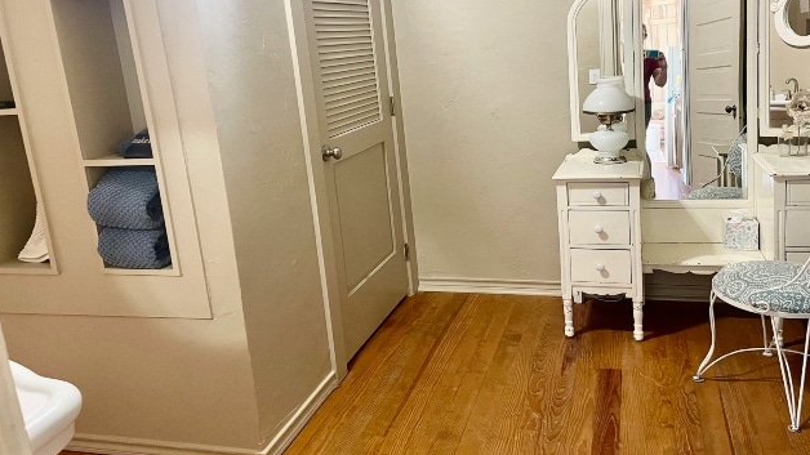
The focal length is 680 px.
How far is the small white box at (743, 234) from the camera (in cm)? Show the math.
Opposite edges: (724, 234), (759, 234)
True size ≈ 14.5 cm
Size in pixels = 759 − 724 = 35 px
Depth = focal length × true size / size in pixels = 680 × 14.5 / 35 = 281.7 cm
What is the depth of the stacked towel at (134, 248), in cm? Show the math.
Opposite edges: (97, 248), (169, 248)
True size ≈ 22.0 cm
Size in pixels = 169 − 97 = 72 px
Depth = focal length × true size / size in pixels = 680 × 22.0 / 72 = 207.8 cm
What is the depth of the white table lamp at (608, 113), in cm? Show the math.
Opposite edges: (608, 76), (608, 164)
True size ≈ 36.9 cm
Size in pixels = 164 − 76 = 88 px
Depth = focal length × true size / size in pixels = 680 × 36.9 / 88 = 285.1 cm
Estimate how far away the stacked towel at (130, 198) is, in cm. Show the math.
Opposite edges: (87, 198), (160, 198)
True size ≈ 22.0 cm
Size in pixels = 160 − 87 = 73 px
Depth = focal length × true size / size in pixels = 680 × 22.0 / 73 = 204.9 cm
